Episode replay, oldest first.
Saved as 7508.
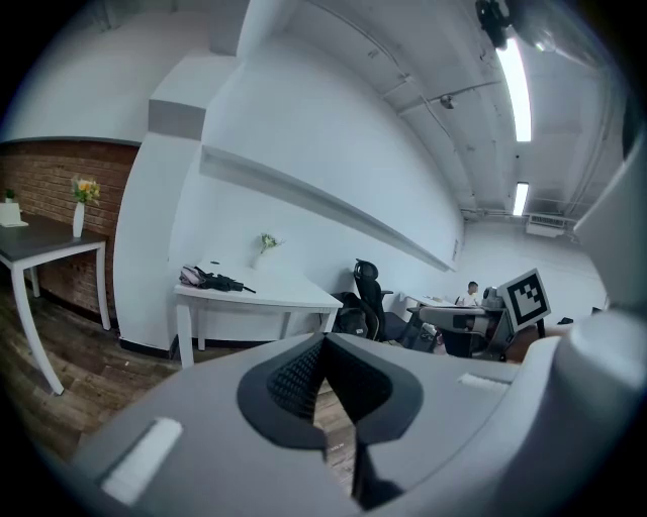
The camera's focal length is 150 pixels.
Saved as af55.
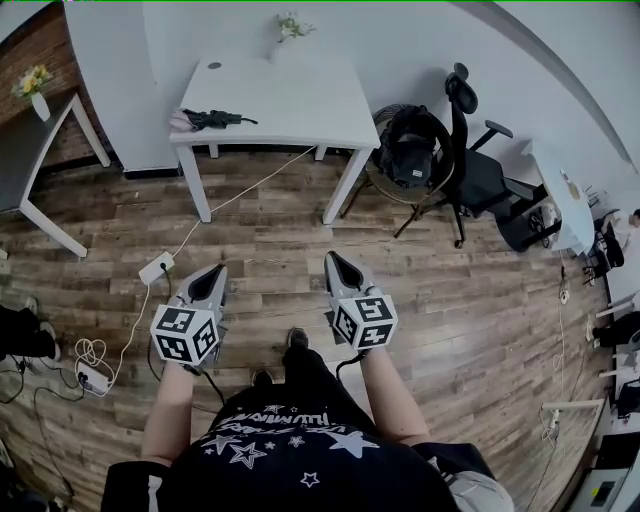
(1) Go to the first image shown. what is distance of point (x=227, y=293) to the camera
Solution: 54.1 cm
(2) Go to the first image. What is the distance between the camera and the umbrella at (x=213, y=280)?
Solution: 52.9 cm
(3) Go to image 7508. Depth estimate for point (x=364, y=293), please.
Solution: 143.7 cm
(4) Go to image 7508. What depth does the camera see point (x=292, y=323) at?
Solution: 132.3 cm
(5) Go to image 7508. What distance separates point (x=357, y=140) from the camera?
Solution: 124.4 cm
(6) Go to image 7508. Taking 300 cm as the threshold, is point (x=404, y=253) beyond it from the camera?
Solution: No
